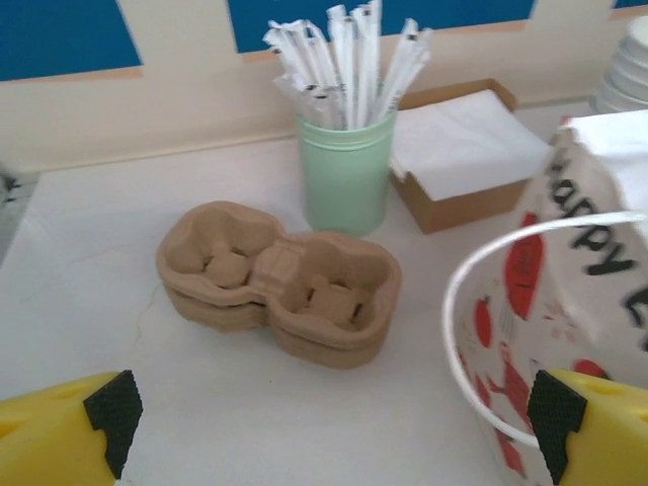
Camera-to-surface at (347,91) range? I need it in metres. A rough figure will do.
0.40 metres
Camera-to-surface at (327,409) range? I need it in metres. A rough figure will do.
0.36 metres
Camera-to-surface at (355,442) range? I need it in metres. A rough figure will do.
0.34 metres
